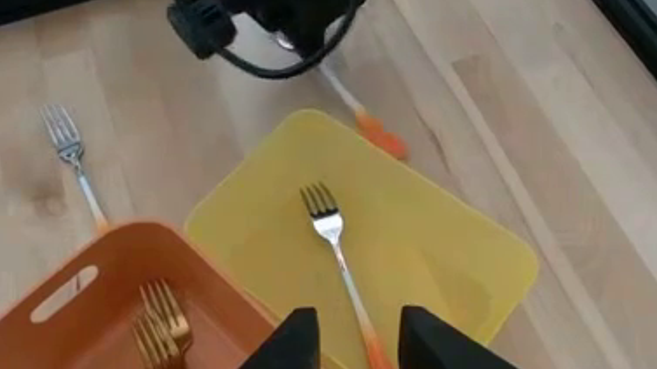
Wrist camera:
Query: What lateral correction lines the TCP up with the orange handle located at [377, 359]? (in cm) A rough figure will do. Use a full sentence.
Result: To be in line with the orange handle located at [377, 359], the fingertips should slide 4 cm to the right.
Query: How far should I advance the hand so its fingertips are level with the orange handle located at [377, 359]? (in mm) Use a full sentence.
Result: The fingertips would come level with the orange handle located at [377, 359] after a forward move of 222 mm.
